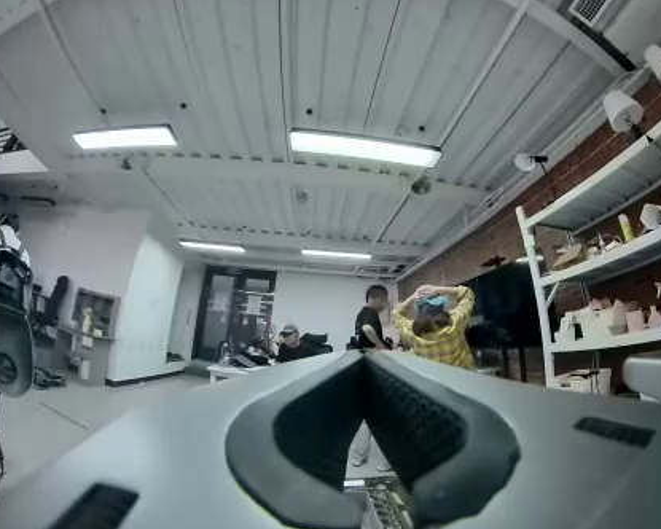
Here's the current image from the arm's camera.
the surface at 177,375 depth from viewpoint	4.27 meters
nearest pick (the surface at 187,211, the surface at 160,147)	The surface at 160,147
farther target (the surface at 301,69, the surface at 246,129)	The surface at 246,129
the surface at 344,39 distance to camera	1.15 meters
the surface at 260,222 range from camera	3.84 meters
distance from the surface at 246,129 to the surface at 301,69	0.84 meters
